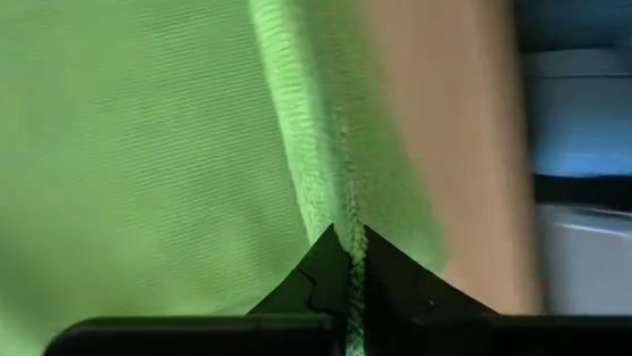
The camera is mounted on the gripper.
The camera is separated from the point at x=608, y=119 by 43.3 cm.
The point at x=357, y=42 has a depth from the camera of 19.0 cm.
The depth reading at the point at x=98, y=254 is 15.9 cm.
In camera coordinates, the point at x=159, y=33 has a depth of 15.4 cm.
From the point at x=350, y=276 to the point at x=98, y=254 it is 12.8 cm.
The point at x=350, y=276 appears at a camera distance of 8.2 cm.
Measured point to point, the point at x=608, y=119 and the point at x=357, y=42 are 41.0 cm apart.
